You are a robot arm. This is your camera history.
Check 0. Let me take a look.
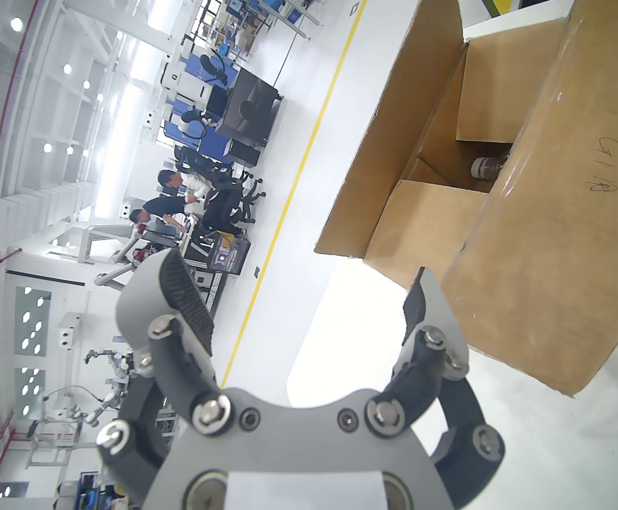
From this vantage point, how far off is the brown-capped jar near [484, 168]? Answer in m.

approximately 0.32 metres

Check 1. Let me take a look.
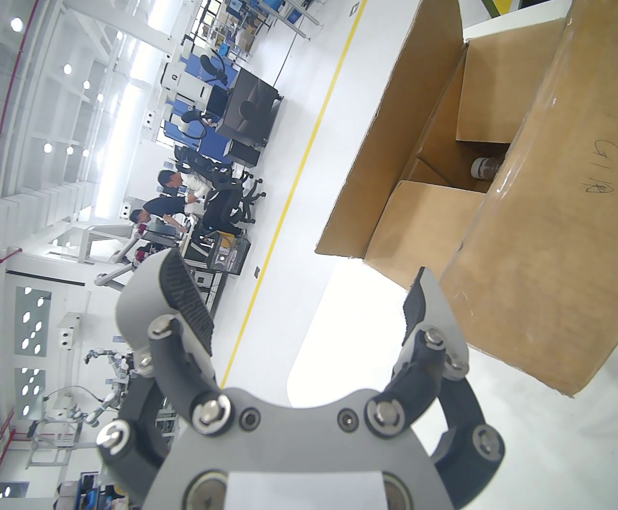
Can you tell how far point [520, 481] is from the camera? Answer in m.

approximately 0.24 metres

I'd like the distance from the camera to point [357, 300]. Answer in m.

approximately 0.53 metres

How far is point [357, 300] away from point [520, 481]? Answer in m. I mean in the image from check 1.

approximately 0.37 metres

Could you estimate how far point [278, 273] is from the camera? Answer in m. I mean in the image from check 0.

approximately 2.17 metres

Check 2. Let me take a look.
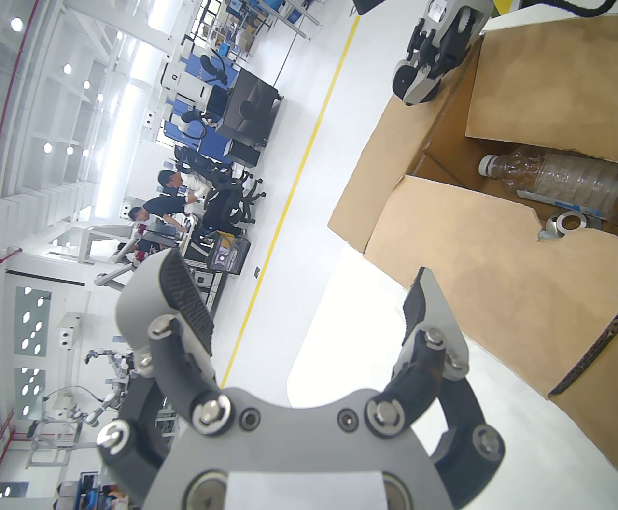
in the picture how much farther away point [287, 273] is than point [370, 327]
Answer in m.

approximately 1.57 metres

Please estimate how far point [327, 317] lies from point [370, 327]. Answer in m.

approximately 0.14 metres

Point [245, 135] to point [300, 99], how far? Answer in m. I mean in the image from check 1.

approximately 0.97 metres

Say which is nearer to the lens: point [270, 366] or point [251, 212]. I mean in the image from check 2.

point [270, 366]

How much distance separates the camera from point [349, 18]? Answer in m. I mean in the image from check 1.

approximately 2.16 metres

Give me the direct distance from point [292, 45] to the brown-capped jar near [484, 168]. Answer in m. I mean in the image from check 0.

approximately 4.54 metres

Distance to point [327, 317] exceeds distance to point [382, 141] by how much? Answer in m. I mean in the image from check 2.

approximately 0.26 metres

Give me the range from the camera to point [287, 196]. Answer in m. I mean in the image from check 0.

approximately 2.39 metres

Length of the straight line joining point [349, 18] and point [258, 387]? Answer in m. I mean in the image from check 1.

approximately 3.67 metres

